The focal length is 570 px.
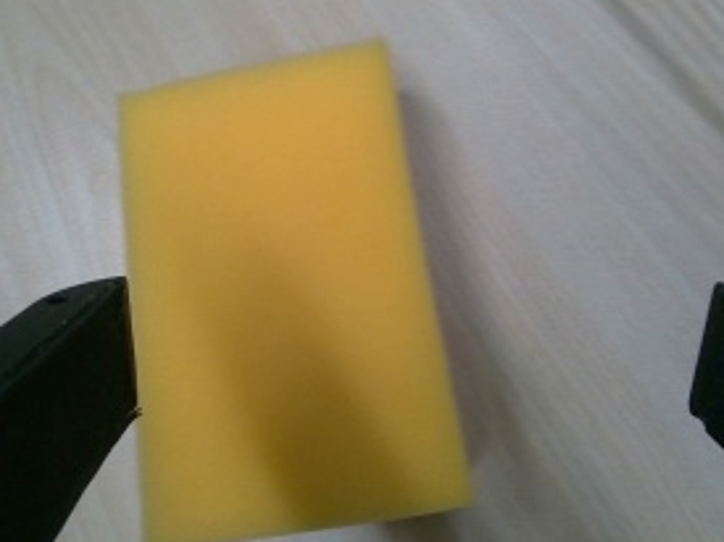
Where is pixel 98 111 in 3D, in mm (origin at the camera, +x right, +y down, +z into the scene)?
(-82, -50, 176)

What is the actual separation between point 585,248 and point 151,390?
113mm

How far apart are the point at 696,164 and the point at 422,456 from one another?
106mm

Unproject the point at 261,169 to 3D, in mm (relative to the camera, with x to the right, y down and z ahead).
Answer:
(-23, -24, 133)

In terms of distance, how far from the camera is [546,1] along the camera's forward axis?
16.4cm

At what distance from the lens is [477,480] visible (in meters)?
0.144

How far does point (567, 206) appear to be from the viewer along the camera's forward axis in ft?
0.502

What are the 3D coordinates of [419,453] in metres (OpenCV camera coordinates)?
(0.012, 0.037, 0.118)

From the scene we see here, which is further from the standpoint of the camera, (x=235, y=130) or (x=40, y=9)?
(x=40, y=9)

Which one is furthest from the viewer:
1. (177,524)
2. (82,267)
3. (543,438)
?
(82,267)

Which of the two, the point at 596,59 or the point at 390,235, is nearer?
the point at 390,235

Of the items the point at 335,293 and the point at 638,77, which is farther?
the point at 638,77

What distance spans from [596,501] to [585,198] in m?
0.076

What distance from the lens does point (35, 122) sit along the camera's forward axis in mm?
178

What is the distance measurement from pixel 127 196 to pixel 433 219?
0.258 feet

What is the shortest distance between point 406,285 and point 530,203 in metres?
0.051

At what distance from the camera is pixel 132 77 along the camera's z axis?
0.176 meters

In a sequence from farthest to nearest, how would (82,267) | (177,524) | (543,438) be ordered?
(82,267) > (543,438) > (177,524)

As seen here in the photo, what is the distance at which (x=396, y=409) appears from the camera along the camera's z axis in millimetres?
120

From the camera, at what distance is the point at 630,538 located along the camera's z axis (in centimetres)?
13.8

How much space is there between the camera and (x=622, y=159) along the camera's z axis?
153 mm

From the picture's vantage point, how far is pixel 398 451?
118 millimetres

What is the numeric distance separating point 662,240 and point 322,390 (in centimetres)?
9.6
